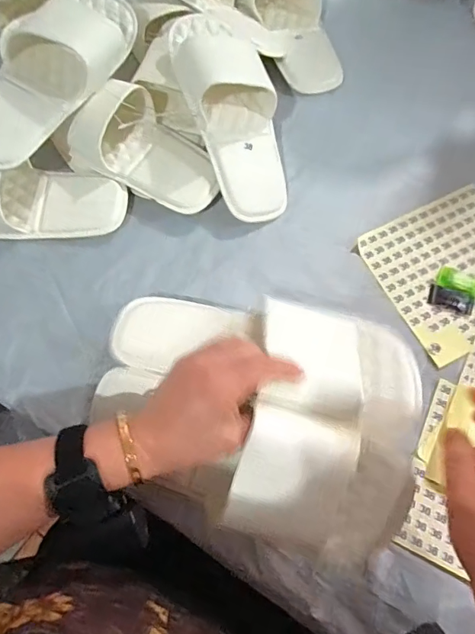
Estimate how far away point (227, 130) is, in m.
0.477
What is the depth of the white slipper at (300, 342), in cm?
40.5
